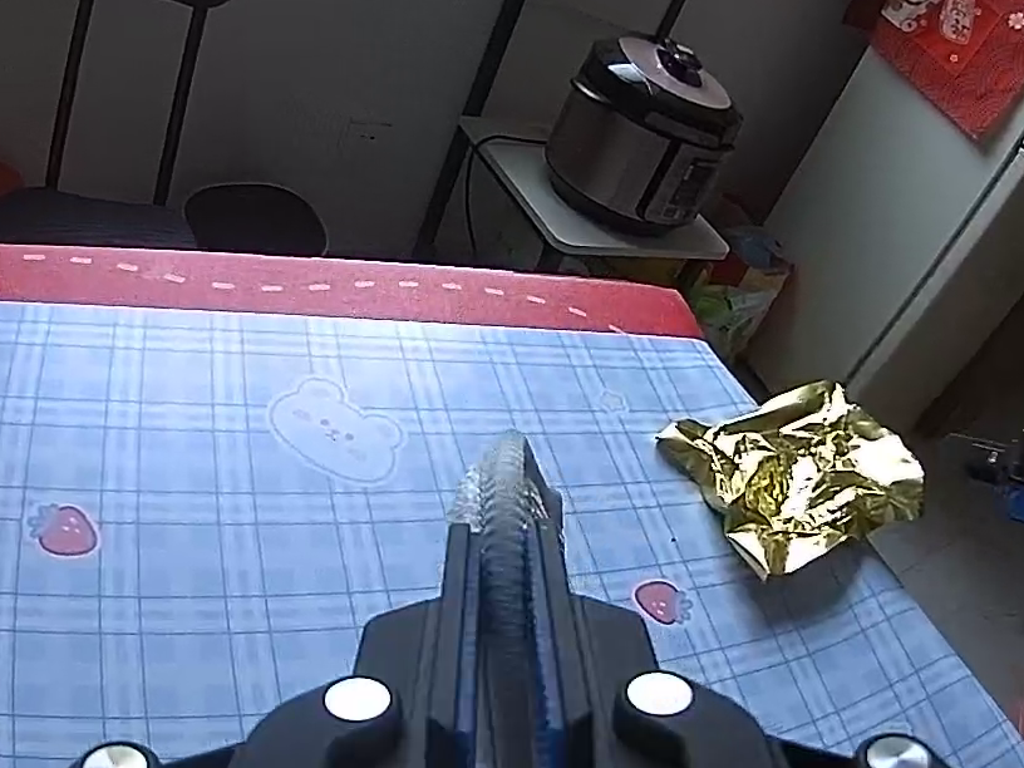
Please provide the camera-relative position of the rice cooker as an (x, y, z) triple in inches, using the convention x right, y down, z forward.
8.5, -13.3, 42.8

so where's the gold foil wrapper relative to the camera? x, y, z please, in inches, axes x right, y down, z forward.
6.9, 2.6, 16.4

